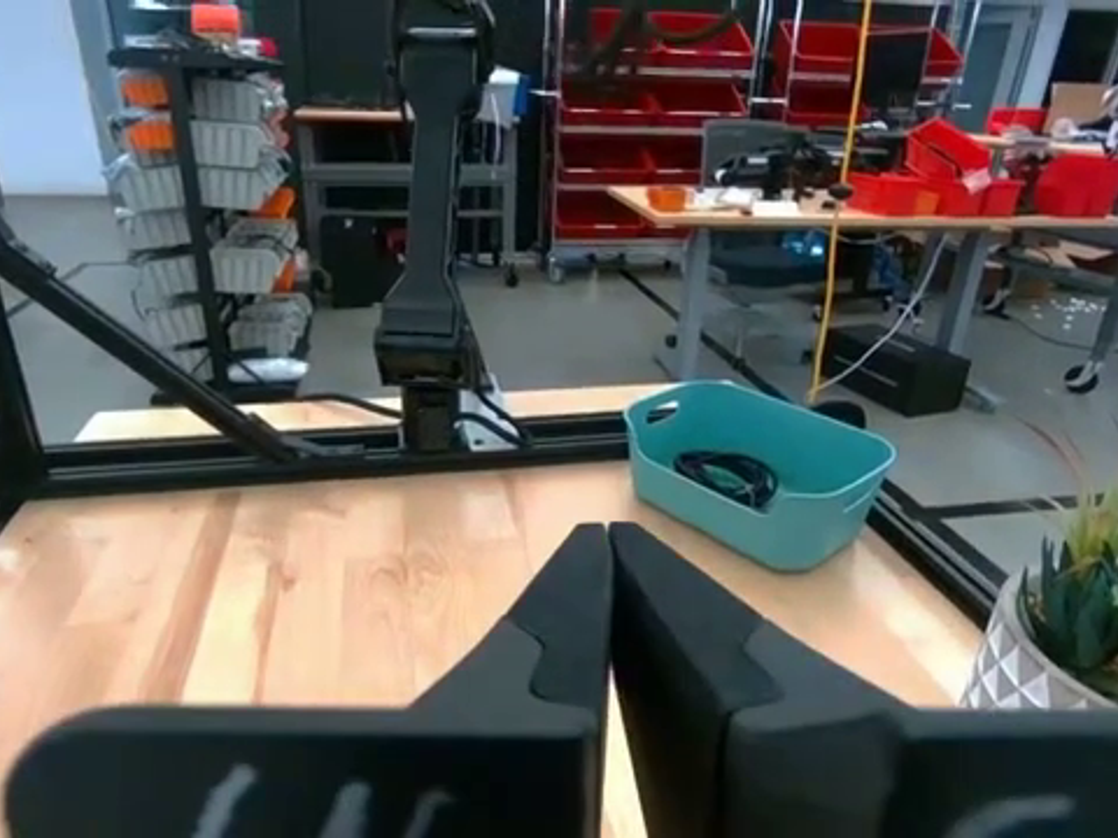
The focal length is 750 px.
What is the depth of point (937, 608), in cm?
53.3
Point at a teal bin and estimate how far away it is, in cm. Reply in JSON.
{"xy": [830, 457], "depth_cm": 63.7}
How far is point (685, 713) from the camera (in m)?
0.067
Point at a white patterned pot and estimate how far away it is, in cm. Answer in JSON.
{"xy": [1016, 683], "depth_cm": 32.3}
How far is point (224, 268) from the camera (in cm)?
262.0
